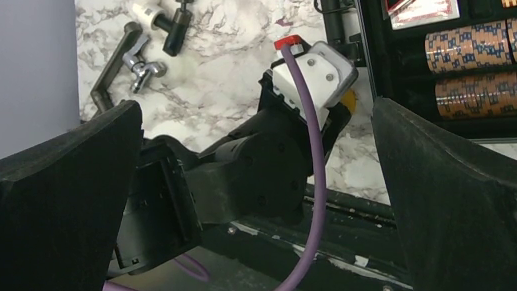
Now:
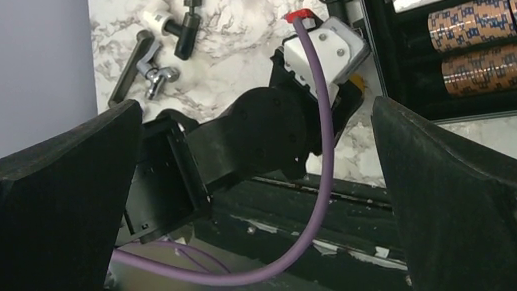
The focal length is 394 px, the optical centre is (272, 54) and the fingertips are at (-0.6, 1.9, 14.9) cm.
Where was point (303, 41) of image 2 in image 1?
[291, 67]
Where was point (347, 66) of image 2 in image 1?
[336, 90]
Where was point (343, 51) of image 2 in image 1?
[332, 76]
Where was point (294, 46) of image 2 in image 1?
[282, 71]
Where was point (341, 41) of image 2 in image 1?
[330, 66]
